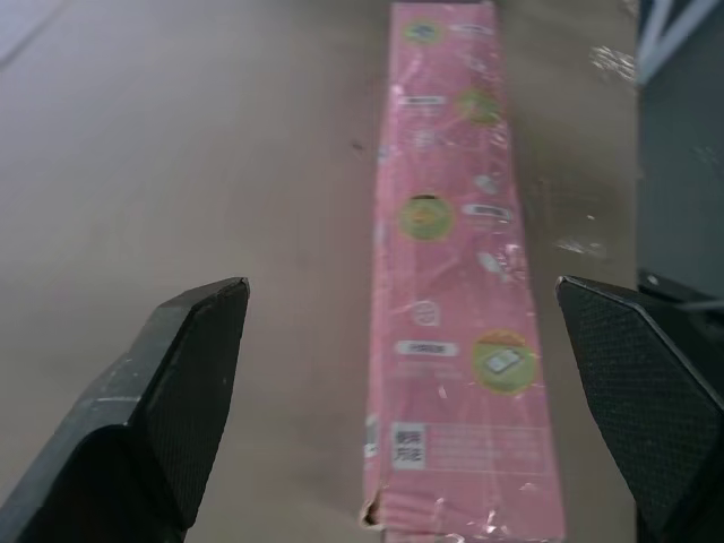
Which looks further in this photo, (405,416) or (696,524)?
(405,416)

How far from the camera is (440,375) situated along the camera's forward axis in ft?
0.513

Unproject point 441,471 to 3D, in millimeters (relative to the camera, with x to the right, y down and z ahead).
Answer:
(26, 64, 142)

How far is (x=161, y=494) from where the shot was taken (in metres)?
0.063

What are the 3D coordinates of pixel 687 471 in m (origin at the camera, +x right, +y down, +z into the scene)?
(0.045, 0.028, 0.061)

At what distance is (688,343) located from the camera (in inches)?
2.61

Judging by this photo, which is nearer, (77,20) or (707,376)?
(707,376)

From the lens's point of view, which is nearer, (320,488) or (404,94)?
(320,488)

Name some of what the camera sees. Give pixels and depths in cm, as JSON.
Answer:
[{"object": "box", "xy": [458, 293], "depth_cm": 17.0}]

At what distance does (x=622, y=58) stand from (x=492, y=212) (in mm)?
228

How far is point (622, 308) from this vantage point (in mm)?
78

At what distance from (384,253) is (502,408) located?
2.94 inches

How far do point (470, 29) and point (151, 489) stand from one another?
261mm

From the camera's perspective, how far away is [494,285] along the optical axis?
0.172 metres

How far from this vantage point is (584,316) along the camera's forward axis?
91 millimetres

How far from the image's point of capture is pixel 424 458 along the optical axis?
0.473 ft

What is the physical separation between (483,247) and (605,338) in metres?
0.100

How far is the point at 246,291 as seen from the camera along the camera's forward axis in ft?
0.328
